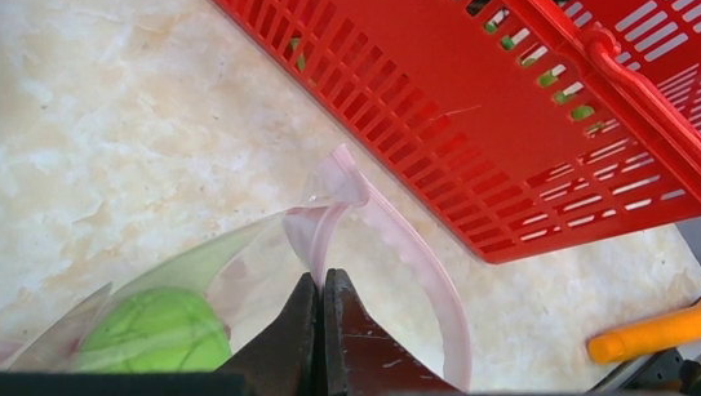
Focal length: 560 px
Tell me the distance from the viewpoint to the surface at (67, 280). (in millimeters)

Close to 360 millimeters.

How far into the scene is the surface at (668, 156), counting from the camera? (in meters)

About 0.336 meters.

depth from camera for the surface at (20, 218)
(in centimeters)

It's 36.1 centimeters away.

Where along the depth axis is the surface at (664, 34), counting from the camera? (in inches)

Roughly 22.6 inches from the viewpoint.

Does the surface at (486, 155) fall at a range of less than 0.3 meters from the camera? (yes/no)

no

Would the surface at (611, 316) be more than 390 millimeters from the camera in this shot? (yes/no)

yes

